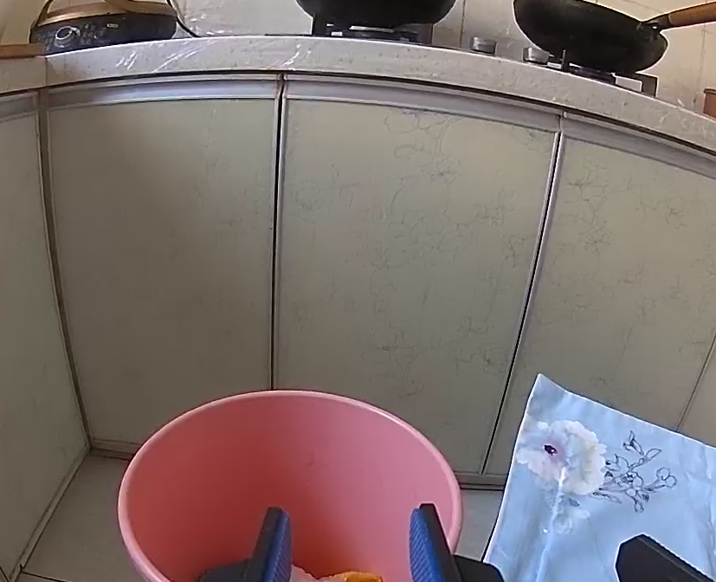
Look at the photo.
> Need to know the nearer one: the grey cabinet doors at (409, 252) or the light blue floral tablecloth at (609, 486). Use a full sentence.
Comparing how far the grey cabinet doors at (409, 252) and the light blue floral tablecloth at (609, 486) are from the camera, the nearer is the light blue floral tablecloth.
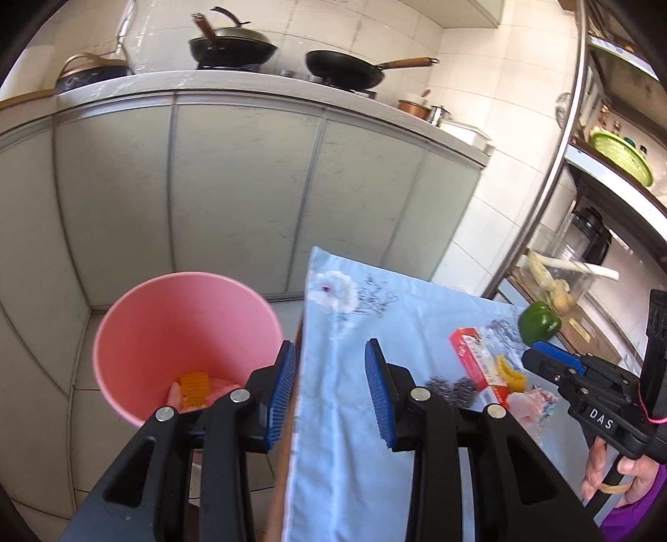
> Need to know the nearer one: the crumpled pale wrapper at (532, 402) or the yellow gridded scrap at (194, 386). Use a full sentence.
Comparing how far the crumpled pale wrapper at (532, 402) and the yellow gridded scrap at (194, 386) are from the camera, the nearer is the crumpled pale wrapper.
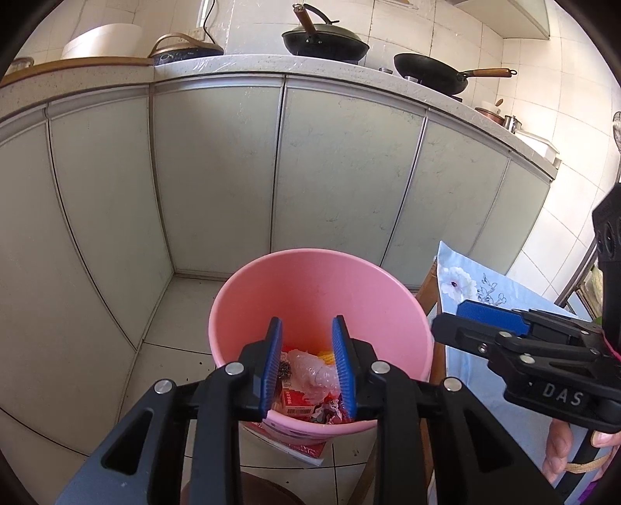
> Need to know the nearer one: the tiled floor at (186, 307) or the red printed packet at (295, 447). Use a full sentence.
Comparing how far the tiled floor at (186, 307) and the red printed packet at (295, 447) are from the camera, the nearer is the red printed packet.
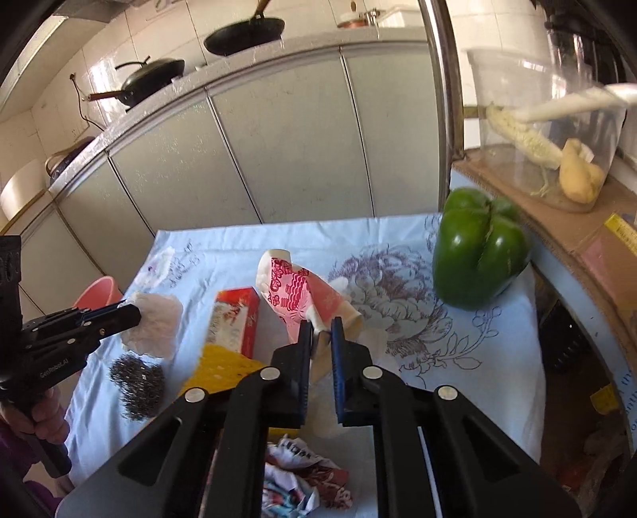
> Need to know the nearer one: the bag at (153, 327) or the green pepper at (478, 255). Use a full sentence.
Comparing how far the bag at (153, 327) and the green pepper at (478, 255) are from the camera, the nearer is the green pepper.
